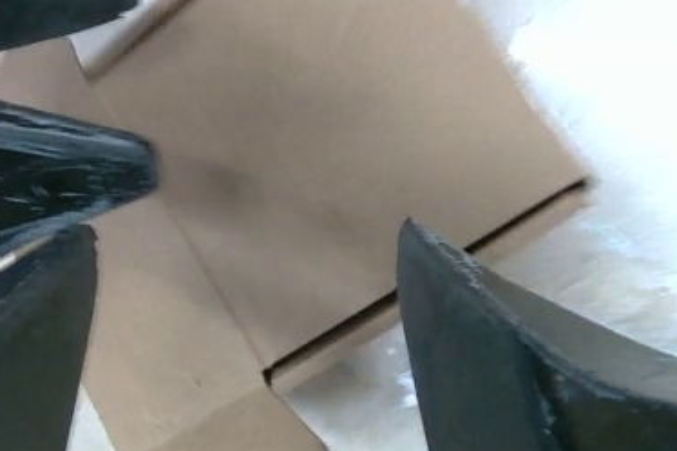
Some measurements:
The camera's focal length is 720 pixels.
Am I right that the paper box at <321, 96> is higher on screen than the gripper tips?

Yes.

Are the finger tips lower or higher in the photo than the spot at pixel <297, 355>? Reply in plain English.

The finger tips are higher in the photo.

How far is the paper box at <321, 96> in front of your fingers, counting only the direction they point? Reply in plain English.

Looking down the gripper's axis, the fingertips are behind the paper box at <321, 96> by 2.2 inches.

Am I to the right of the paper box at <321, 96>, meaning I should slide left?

no

